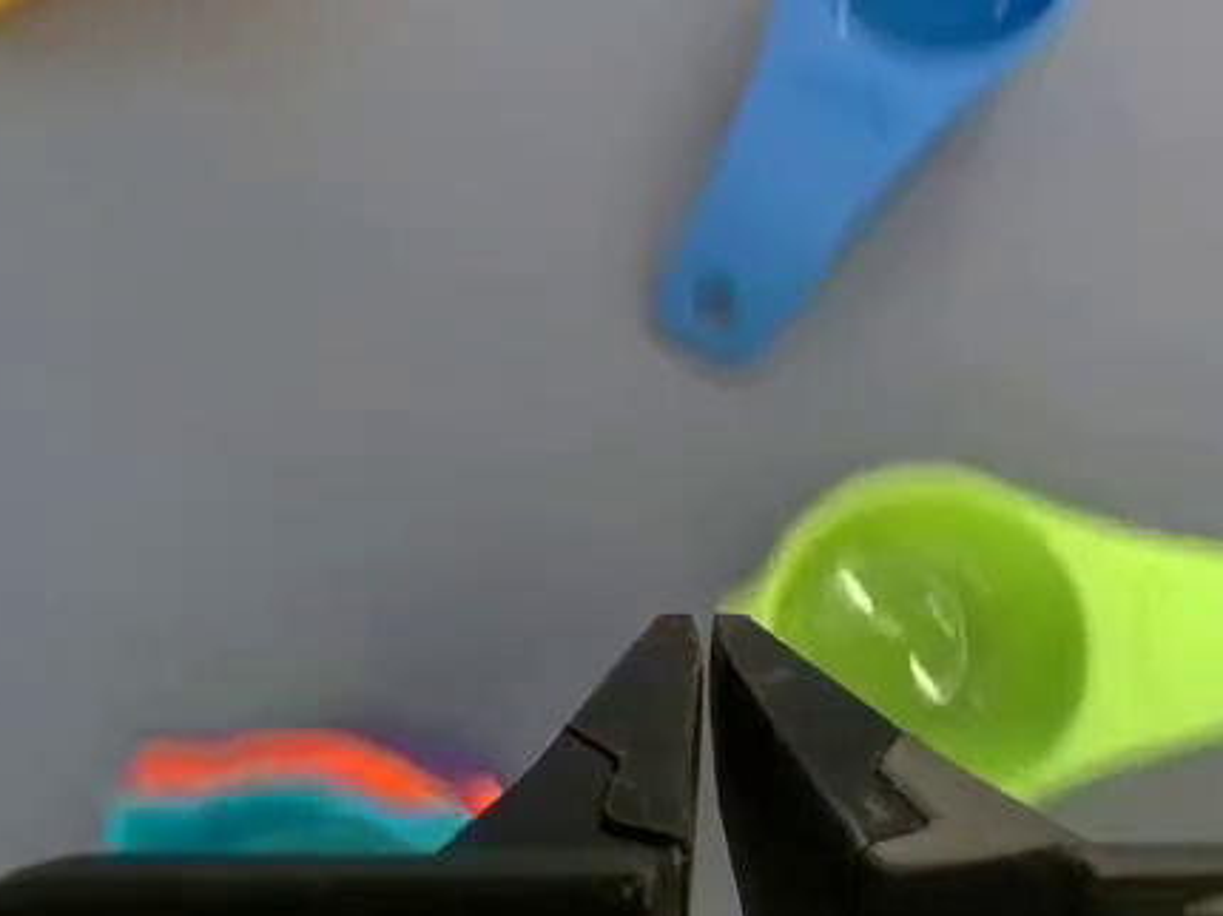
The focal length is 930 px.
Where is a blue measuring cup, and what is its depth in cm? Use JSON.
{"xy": [874, 69], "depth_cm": 19.6}
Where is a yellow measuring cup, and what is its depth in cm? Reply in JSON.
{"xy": [1076, 644], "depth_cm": 17.8}
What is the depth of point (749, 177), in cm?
20.4
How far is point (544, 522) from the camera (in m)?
0.21
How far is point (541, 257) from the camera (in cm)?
22.3
